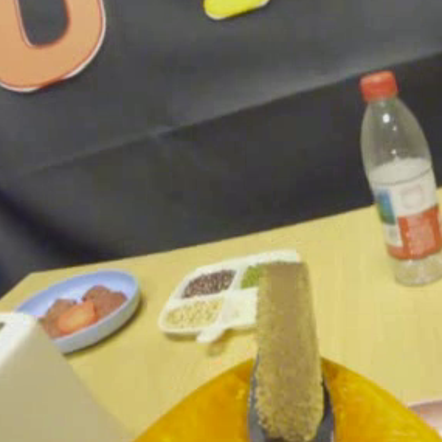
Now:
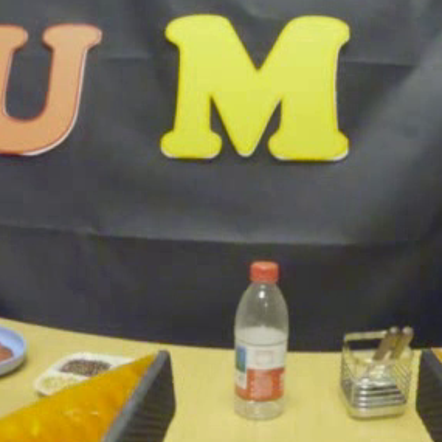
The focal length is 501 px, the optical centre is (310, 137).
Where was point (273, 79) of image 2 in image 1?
out of view
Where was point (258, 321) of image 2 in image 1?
[391, 153]
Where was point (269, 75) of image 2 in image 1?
out of view
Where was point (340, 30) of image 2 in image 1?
out of view
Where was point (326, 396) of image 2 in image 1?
out of view
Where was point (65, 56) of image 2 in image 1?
out of view
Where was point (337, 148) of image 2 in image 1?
out of view
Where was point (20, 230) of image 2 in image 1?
[93, 154]
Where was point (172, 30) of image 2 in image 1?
out of view
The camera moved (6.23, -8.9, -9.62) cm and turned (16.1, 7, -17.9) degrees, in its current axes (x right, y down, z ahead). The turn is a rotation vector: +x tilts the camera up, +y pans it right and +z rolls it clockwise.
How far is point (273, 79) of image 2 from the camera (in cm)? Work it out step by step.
Same point in image 1: out of view, so can't triangulate
Estimated depth ≈ 95.4 cm
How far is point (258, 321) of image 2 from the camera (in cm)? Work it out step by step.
Same point in image 1: (391, 153)
Lens distortion: too large to triangulate
Estimated depth ≈ 51.7 cm
